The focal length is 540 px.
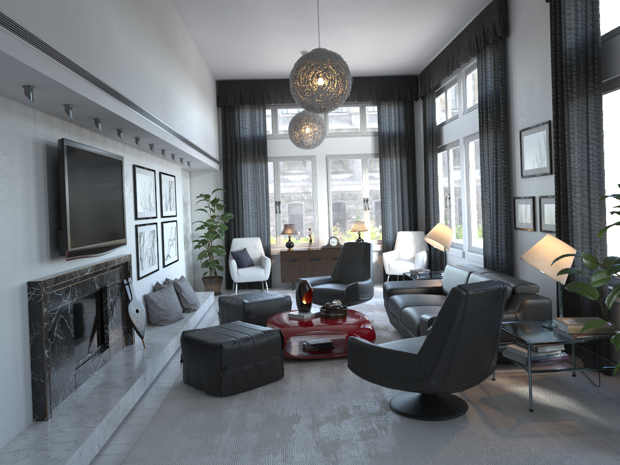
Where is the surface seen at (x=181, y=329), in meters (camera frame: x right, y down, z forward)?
(-1.22, 1.13, 5.10)

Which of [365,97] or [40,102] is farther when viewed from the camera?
[365,97]

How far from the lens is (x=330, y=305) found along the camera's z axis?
4663 mm

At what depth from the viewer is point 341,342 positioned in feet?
16.0

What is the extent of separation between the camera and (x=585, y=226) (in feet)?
12.8

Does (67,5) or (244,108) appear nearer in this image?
(67,5)

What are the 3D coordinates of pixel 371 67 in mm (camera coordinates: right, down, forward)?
(917, -2141, 8004)

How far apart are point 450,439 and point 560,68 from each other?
2.97 meters

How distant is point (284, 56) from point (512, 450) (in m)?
5.79

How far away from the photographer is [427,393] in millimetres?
3286

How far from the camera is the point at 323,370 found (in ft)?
13.5

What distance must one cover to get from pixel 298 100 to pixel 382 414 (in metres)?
2.42

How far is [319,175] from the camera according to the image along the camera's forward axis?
339 inches

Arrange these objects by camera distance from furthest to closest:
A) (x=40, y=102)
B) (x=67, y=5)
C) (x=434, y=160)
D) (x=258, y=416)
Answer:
1. (x=434, y=160)
2. (x=258, y=416)
3. (x=40, y=102)
4. (x=67, y=5)

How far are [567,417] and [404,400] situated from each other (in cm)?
92

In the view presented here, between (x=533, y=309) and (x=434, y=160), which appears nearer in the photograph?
(x=533, y=309)

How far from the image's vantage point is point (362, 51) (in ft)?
23.5

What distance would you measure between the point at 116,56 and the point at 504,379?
11.1 ft

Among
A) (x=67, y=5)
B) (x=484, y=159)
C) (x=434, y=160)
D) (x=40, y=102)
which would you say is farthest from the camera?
(x=434, y=160)

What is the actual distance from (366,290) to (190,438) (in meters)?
3.09

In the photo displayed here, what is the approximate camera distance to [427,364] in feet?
9.58

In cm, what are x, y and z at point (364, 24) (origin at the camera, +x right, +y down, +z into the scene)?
(62, -211, 608)

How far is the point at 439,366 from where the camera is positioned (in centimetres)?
290
